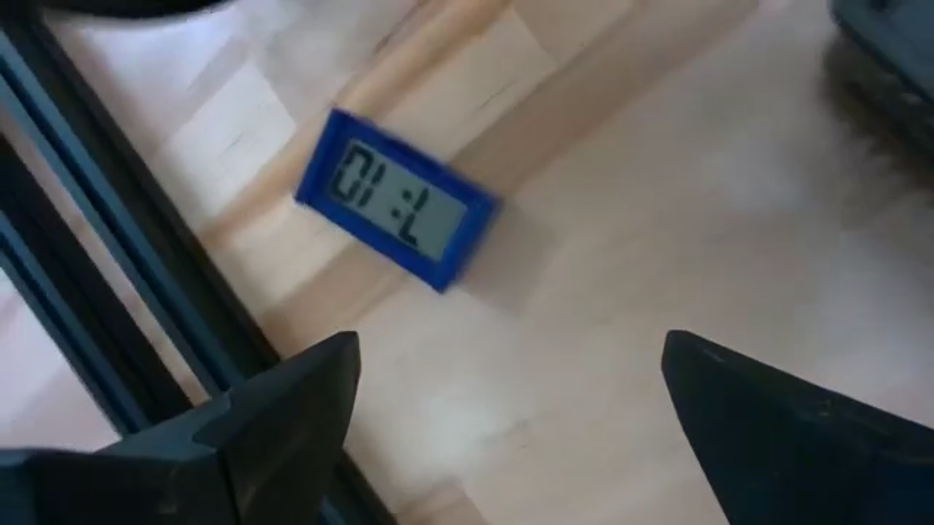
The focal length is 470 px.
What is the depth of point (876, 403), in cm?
13.6
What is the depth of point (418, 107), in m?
0.16
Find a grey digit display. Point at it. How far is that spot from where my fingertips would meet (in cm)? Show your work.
Where the fingertips would meet: at (515, 349), depth ≈ 11.0 cm
Grey digit display: at (374, 187), depth ≈ 15.4 cm
Ahead = object depth − fingertip depth = 15.4 − 11.0 = 4.4 cm
Right of the fingertips ≈ -4.2 cm
Down from the fingertips ≈ -4.5 cm
Total distance = √(ahead² + right² + down²) = √(4.4² + (-4.2)² + (-4.5)²) = 7.6 cm
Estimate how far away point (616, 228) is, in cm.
14.8
